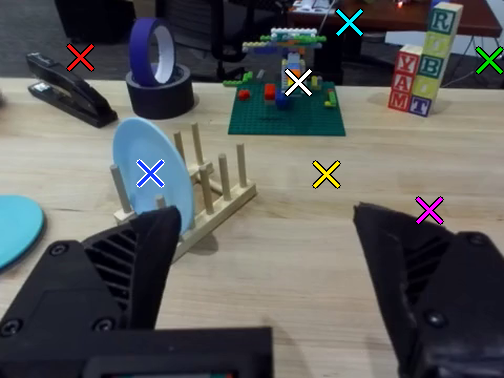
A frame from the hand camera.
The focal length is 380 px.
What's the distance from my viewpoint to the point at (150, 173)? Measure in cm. 35.2 cm
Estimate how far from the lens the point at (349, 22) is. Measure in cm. 124.7 cm
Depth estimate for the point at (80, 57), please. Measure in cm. 299.4 cm
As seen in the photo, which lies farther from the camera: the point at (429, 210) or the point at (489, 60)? the point at (489, 60)
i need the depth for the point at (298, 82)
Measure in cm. 48.8 cm
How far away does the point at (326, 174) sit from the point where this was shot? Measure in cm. 45.6 cm
